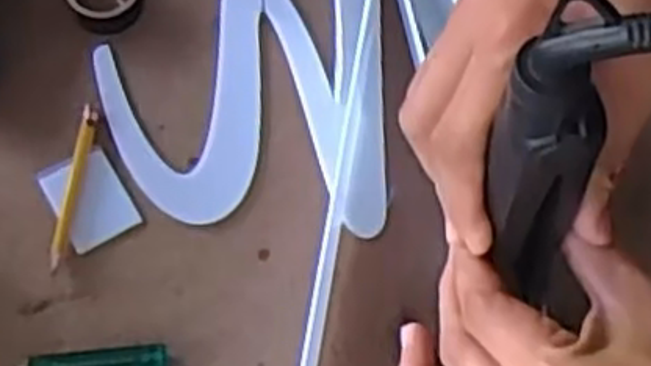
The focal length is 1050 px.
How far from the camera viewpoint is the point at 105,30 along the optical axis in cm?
61.7

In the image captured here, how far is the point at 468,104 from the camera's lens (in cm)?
36.6

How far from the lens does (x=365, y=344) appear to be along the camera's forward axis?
547 mm

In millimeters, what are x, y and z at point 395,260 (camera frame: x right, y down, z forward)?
(37, 41, 566)

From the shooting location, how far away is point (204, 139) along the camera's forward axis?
1.945ft

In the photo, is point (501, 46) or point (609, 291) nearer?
point (501, 46)

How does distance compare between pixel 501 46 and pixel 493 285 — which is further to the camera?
pixel 493 285

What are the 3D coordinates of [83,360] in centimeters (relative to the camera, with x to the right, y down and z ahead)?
(-12.2, 8.9, 53.1)

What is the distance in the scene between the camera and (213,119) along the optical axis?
59.3 cm

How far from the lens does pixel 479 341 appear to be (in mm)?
398

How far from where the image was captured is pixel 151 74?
2.003 ft

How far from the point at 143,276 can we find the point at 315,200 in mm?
101

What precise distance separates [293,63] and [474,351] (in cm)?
26.1

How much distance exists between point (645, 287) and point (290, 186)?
0.233 metres

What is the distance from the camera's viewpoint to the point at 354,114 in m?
0.596

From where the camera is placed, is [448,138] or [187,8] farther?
[187,8]

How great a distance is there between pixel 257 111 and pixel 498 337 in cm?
25.4

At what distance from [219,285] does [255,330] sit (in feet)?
0.102

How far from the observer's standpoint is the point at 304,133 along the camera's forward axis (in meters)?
0.597

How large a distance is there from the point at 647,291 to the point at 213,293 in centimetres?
23.9

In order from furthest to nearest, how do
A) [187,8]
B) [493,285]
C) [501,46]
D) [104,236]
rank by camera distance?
[187,8] → [104,236] → [493,285] → [501,46]

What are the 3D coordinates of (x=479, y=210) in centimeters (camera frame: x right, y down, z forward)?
(5.6, 1.0, 38.5)

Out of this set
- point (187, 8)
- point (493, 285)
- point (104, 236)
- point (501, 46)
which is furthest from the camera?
point (187, 8)
